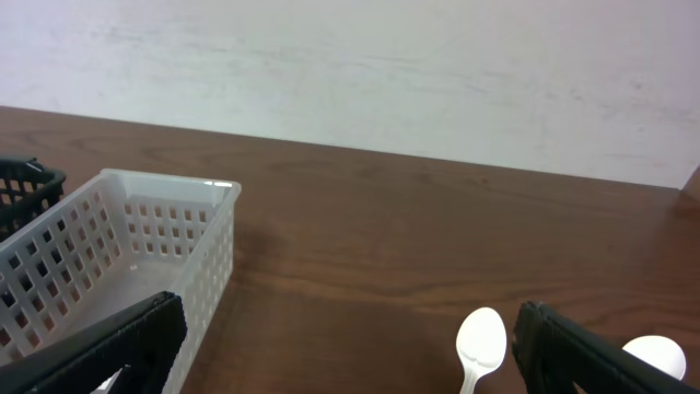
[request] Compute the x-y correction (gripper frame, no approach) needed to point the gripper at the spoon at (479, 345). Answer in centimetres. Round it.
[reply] right by 10 cm and down by 15 cm
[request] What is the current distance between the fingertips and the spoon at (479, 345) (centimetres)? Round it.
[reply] 23 cm
